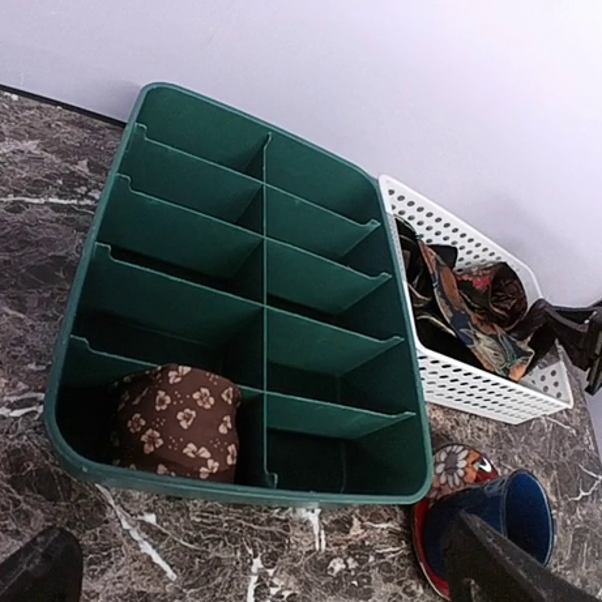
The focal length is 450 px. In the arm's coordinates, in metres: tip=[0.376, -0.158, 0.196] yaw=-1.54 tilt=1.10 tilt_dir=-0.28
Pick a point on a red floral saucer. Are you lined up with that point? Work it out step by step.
Red floral saucer: pixel (461, 466)
Going straight down, the gripper lands at: (106, 563)
Gap right in the image: about 0.322 m
Gap up in the image: about 0.087 m
Image right, in the arm's axes = (cos(yaw), sin(yaw)) = (cos(-1.54), sin(-1.54)) = (0.031, -1.000)
Image up, in the arm's axes = (-sin(yaw), cos(yaw)) = (1.000, 0.031)
Move = gap right * image right + gap up * image up = 0.322 * (0.031, -1.000) + 0.087 * (1.000, 0.031) = (0.097, -0.319) m
Goal = tip + move = (0.376, -0.158) + (0.097, -0.319) = (0.473, -0.477) m
Distance to move = sqrt(0.097^2 + (-0.319)^2) = 0.333 m
Lined up (within 0.02 m)? 0.333 >= 0.02, so no
